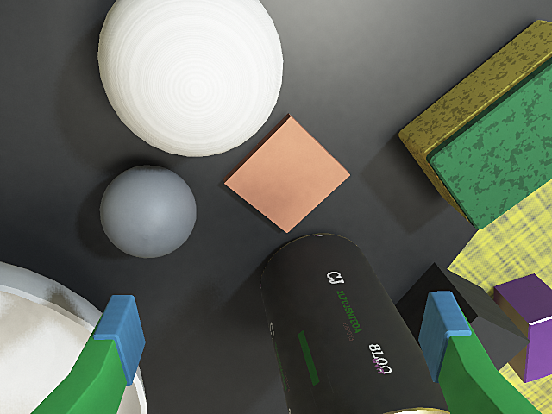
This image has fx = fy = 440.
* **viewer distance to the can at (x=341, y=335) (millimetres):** 185
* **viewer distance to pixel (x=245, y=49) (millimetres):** 140
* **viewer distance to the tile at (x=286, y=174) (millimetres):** 226
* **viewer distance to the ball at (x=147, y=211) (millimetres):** 184
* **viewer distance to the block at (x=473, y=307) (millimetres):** 249
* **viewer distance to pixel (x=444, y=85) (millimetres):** 224
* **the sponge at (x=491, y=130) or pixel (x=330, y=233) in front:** sponge at (x=491, y=130)
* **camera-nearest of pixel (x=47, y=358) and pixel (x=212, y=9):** pixel (x=212, y=9)
